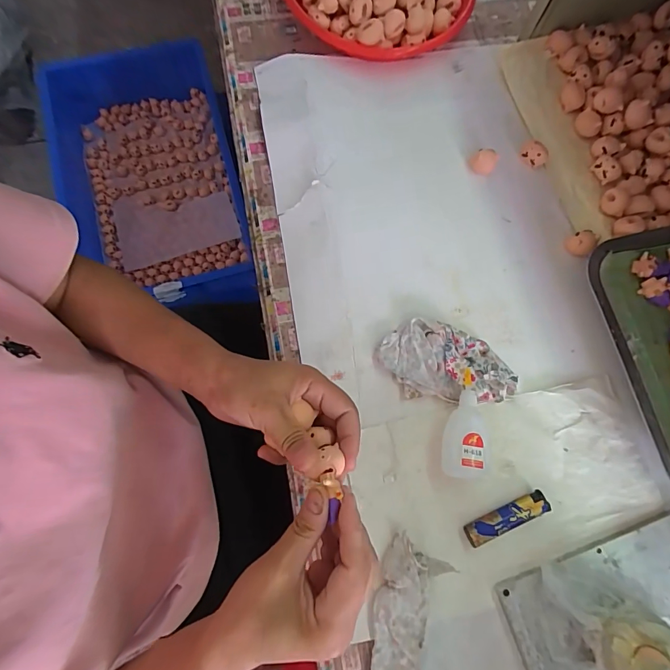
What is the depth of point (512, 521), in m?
0.357
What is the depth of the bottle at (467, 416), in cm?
37.5
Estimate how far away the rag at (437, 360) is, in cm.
39.4
